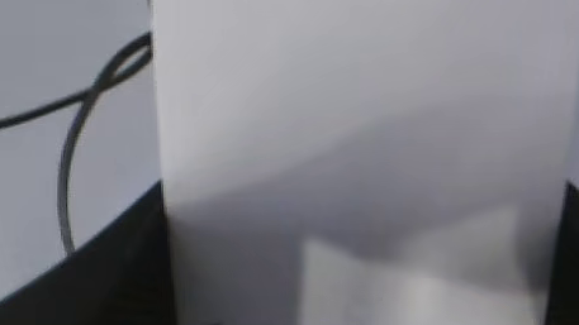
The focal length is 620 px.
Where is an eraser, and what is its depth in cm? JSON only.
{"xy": [373, 84], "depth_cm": 8.8}
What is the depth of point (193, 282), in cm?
9.8
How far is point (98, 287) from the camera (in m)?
0.078
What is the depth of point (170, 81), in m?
0.089
